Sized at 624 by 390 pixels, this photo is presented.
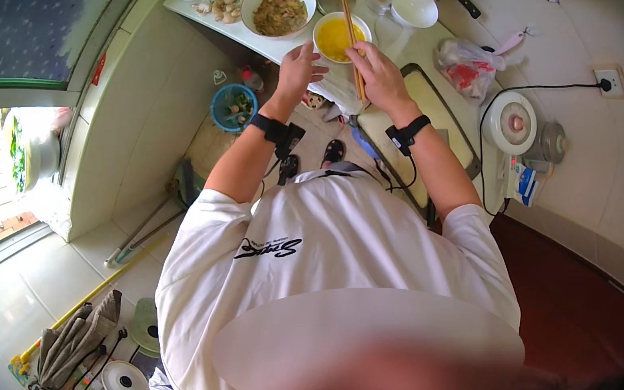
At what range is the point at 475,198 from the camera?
0.360 metres

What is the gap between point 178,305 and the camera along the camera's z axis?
0.652ft

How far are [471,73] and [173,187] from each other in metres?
1.475

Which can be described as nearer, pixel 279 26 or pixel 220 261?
pixel 220 261

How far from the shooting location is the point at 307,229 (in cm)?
29.9

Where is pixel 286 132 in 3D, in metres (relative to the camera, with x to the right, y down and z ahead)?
(-0.043, -0.107, 0.412)

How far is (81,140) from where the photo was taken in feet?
1.567

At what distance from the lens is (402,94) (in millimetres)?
398

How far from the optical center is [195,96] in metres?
0.994

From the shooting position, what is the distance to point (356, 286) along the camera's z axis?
0.762 ft

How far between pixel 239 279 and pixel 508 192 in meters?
0.794

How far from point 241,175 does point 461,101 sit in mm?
694

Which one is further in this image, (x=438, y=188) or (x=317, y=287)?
(x=438, y=188)

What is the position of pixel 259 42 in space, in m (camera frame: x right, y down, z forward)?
(-0.113, -0.337, 0.458)

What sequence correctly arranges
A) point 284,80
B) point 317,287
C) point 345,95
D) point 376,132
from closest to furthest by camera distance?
point 317,287, point 284,80, point 345,95, point 376,132

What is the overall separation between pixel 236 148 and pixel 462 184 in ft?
1.245

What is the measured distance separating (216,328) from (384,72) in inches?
17.24

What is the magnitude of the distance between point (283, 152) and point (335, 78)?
201mm

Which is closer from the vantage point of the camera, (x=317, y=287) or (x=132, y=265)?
(x=317, y=287)

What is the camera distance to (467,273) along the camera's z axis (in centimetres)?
24.3

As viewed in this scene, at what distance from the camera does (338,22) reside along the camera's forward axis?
0.402 metres

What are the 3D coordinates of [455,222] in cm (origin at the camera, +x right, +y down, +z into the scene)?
(22.5, 4.5, 33.6)

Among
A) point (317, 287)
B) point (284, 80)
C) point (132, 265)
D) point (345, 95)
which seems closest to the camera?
point (317, 287)
